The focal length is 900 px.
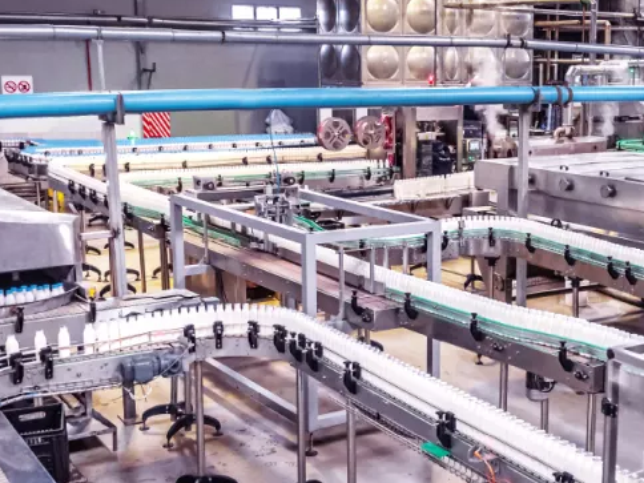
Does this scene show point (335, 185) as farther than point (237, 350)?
Yes

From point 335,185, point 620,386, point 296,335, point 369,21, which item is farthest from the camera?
point 369,21

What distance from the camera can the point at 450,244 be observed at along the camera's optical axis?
15.2ft

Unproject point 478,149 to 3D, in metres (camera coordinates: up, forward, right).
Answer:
(0.82, 8.02, 1.40)

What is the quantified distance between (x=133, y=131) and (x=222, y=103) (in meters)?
6.65

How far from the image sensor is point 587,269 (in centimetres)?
414

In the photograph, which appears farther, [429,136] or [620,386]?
[429,136]

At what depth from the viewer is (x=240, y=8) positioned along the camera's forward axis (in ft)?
40.6

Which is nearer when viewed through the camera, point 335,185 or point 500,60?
point 335,185

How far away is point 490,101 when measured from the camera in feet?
14.9

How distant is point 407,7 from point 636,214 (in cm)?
494

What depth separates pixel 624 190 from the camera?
4628 mm

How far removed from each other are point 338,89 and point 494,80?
552 centimetres

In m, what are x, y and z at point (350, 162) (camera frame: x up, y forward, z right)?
(0.61, 6.99, 0.22)

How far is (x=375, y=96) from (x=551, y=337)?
175cm

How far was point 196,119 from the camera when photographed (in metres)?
12.2

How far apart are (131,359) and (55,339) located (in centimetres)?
32

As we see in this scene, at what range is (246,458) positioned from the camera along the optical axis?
179 inches

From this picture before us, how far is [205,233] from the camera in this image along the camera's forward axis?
4.49 meters

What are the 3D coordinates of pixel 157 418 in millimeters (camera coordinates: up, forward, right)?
(-985, 5063, -912)

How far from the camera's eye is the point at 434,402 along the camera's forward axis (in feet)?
8.17

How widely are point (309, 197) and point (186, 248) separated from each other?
2.42ft

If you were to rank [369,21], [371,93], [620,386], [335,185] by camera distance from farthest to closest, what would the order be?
[369,21] > [335,185] > [371,93] > [620,386]
